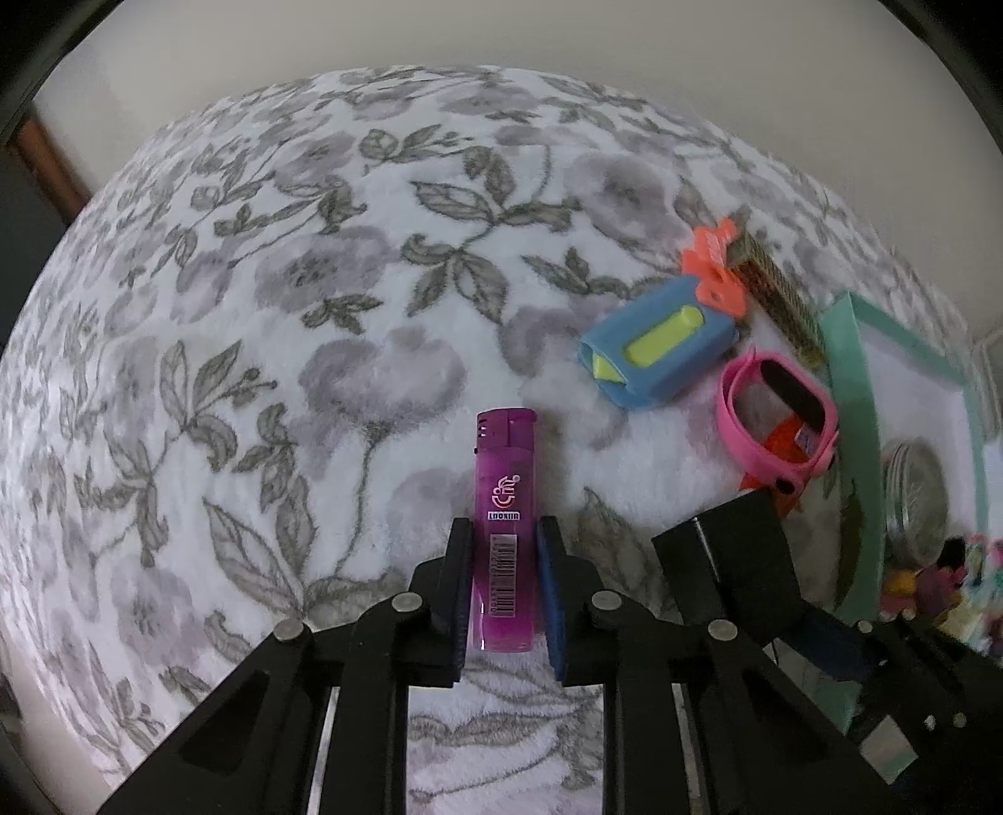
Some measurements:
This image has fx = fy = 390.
**Question:** Does the purple lighter have a width larger than 1.5 inches?
A. Yes B. No
**Answer:** B

